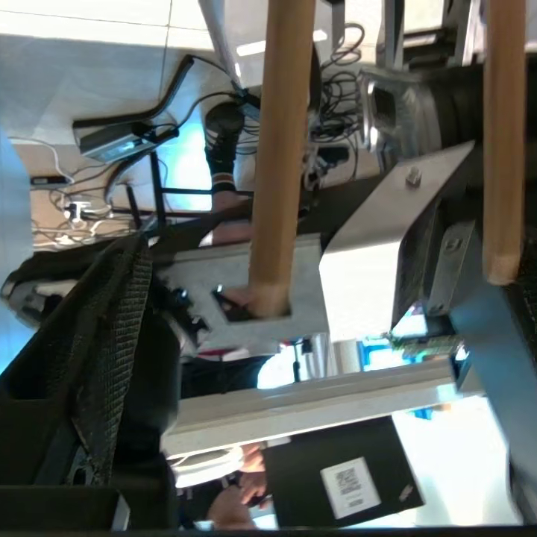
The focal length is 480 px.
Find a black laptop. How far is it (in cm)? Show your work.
Pixel: (341, 476)
Opposite edges: (271, 493), (406, 459)
Apparent span = sqrt((406 - 271)^2 + (493 - 459)^2) = 139 px
Actual span: about 29.2 cm
Depth = focal length * actual span / apparent span = 480 * 29.2 / 139 = 100.8 cm
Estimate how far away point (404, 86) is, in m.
0.389
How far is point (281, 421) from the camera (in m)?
0.922
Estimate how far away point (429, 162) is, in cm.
31.1
